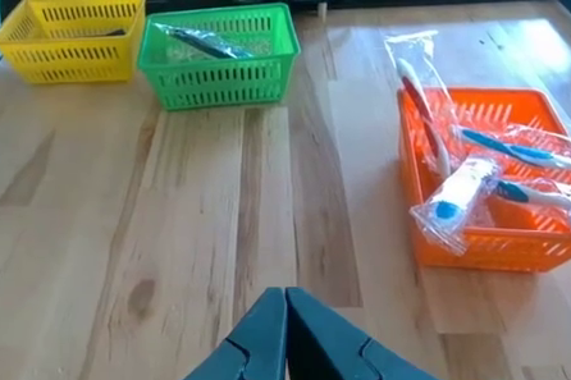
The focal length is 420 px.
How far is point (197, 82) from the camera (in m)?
0.406
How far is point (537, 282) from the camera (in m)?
0.283
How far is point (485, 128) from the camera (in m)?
0.332
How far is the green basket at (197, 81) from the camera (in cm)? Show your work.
Physical span ≈ 15.6 cm
Opposite edges: (138, 63), (299, 50)
Span in the image = √((299 − 138)² + (63 − 50)²) = 162 px
Depth = focal length × physical span / span in the image = 420 × 15.6 / 162 = 40.4 cm
